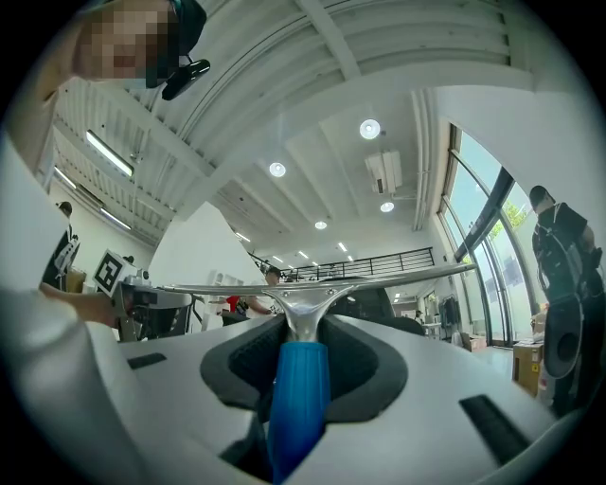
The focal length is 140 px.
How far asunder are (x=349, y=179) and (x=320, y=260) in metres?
3.587

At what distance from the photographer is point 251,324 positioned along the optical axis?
8.4 centimetres

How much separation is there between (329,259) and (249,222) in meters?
4.076

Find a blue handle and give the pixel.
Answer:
(298,398)

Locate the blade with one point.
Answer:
(312, 282)

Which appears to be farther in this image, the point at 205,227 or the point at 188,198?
the point at 205,227

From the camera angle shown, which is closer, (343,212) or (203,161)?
(203,161)

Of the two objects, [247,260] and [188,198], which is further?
[247,260]

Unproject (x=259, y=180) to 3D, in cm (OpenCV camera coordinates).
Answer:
(-158.0, -220.4, 453.7)

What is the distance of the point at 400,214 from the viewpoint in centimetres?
525.7

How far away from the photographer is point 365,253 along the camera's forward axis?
5.624 meters

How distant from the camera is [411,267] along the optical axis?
4.600 meters

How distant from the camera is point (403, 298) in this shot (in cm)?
522.9

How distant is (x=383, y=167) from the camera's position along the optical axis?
3.635m

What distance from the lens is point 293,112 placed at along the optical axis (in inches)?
39.21

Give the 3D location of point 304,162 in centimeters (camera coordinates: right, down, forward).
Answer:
(-4.6, -254.7, 406.5)

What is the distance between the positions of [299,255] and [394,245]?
413.4 centimetres

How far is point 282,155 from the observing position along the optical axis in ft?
12.486

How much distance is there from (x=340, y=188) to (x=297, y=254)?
11.452 ft
